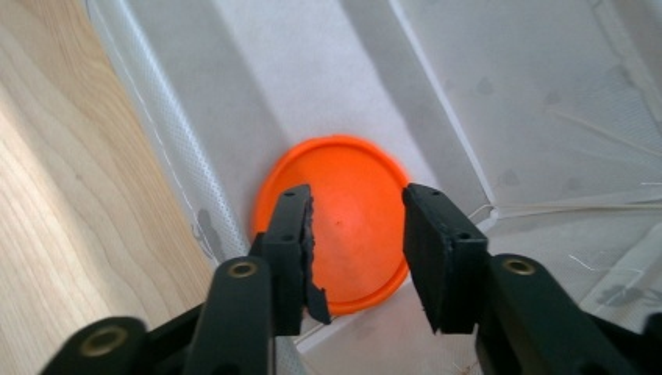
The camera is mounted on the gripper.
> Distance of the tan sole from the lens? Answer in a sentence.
This image doesn't seem to have a tan sole in it.
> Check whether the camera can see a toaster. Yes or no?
No
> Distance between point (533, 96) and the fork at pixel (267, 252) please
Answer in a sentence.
I'd need a view that shows the fork, and this one doesn't.
